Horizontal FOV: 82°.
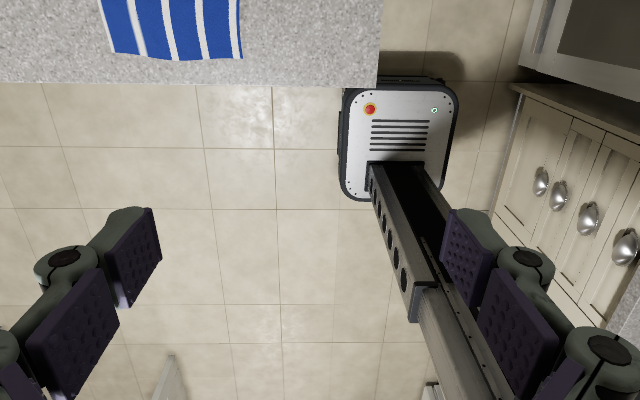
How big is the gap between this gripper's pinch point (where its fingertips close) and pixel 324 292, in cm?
195.7

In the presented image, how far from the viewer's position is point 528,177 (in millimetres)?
1397

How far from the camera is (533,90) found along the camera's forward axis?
4.576 feet

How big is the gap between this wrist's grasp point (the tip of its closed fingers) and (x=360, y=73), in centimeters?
53.1

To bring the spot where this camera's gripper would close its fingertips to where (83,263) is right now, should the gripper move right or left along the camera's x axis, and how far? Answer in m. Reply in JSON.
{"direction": "left", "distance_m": 0.058}

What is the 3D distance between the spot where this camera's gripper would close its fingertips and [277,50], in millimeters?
525

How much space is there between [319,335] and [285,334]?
0.657ft

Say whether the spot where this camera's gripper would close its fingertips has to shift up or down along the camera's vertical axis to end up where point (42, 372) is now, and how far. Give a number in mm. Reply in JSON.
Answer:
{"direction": "down", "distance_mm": 27}

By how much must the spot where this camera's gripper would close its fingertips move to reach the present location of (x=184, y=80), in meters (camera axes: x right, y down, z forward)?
(-0.218, -0.210, 0.474)

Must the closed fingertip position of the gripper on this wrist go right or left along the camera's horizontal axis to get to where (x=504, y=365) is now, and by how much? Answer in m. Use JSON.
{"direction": "right", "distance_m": 0.056}

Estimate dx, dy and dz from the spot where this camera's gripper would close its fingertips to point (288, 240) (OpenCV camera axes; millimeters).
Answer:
(-152, 192, 1724)

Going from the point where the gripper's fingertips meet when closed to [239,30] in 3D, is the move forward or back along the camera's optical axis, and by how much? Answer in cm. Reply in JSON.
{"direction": "forward", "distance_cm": 44.0}

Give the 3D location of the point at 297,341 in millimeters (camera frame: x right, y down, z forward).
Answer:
(-134, 843, 2207)

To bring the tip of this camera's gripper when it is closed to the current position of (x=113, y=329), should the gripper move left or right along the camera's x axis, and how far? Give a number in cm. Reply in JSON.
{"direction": "left", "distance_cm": 5.4}

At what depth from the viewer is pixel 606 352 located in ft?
0.257

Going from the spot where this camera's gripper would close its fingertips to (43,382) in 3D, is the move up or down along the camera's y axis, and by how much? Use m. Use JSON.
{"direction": "down", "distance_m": 0.033}

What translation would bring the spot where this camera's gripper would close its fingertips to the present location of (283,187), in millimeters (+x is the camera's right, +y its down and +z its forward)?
(-163, -70, 1583)

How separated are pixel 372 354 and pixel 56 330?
241.1 cm

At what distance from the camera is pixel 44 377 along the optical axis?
0.084 m

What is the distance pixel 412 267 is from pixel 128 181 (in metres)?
1.388
